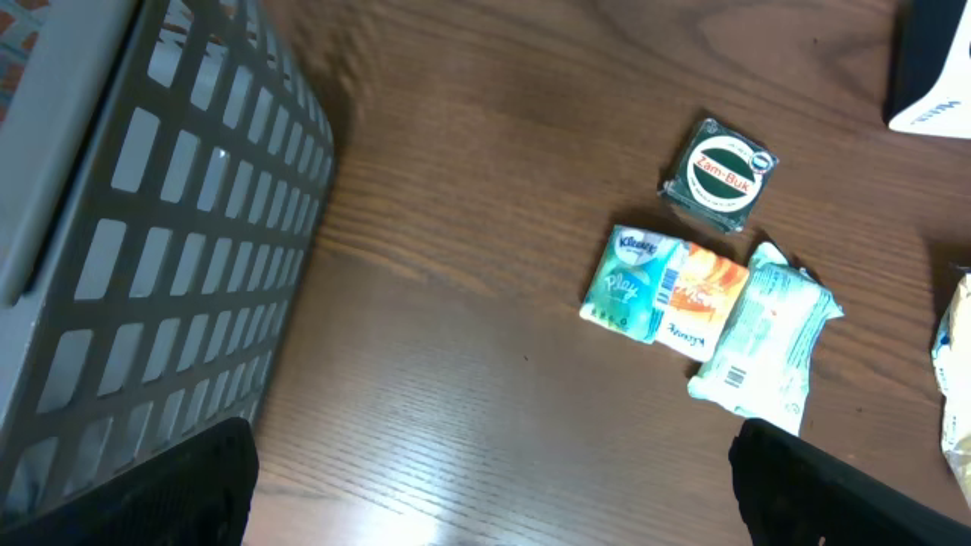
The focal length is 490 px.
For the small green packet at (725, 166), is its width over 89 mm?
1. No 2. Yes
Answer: 1
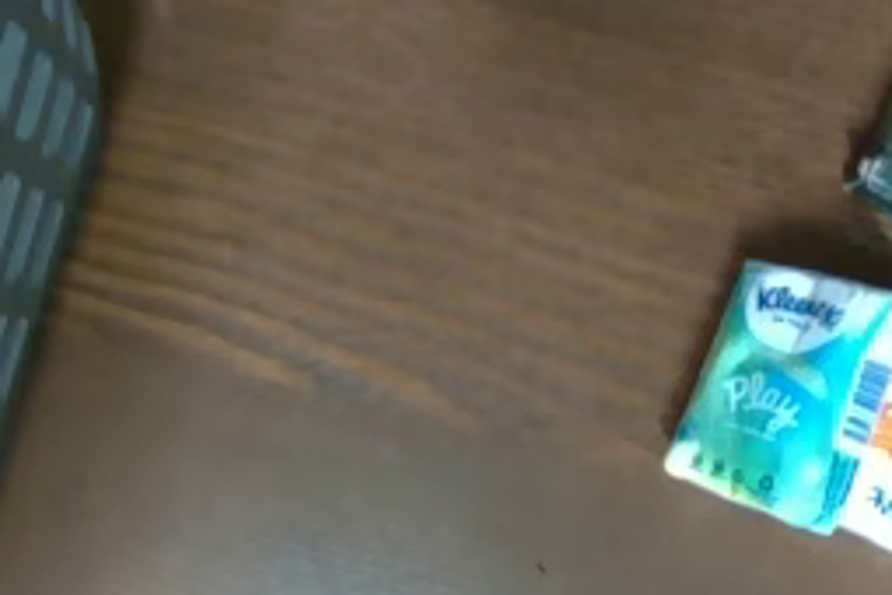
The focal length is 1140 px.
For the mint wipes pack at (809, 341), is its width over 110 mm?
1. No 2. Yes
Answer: 1
